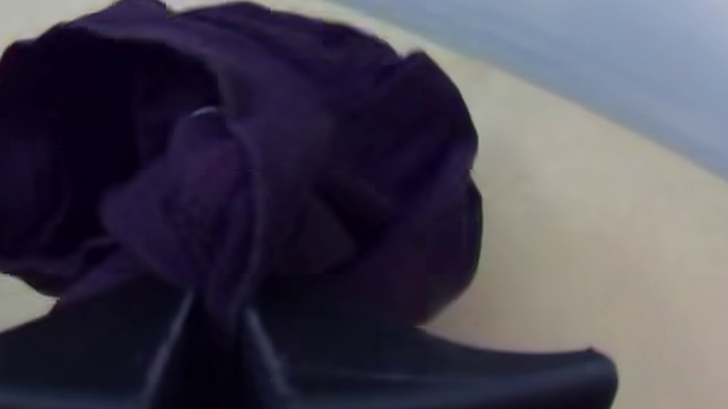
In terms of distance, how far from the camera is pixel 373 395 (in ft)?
0.145

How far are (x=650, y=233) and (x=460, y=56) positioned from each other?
220mm

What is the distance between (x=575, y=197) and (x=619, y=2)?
21.6cm

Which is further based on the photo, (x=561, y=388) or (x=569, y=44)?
(x=569, y=44)

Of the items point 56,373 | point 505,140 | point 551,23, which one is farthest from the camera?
point 551,23

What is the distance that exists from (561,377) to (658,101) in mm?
575

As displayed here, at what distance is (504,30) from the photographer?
574 mm

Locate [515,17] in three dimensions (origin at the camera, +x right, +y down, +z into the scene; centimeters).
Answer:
(16.7, -18.8, 55.3)

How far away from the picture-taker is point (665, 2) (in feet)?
1.458

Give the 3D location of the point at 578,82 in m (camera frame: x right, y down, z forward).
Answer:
(0.238, -0.121, 0.567)

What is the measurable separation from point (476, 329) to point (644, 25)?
34.2cm

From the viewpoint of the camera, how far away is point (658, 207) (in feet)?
1.275

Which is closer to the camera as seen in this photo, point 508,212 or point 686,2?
point 508,212

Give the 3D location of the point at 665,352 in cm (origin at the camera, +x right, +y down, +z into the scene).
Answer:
(20.7, 10.3, 32.8)

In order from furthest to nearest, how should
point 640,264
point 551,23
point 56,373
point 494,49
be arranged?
point 494,49 → point 551,23 → point 640,264 → point 56,373

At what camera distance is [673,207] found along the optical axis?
15.31 inches

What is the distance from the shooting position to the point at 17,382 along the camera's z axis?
3.8 cm

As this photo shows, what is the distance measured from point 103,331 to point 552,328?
326 mm

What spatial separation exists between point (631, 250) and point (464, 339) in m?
0.142

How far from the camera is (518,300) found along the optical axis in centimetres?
34.9

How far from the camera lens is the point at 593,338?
33.6 cm

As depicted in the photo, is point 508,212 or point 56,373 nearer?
point 56,373

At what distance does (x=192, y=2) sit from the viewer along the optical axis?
0.508 m
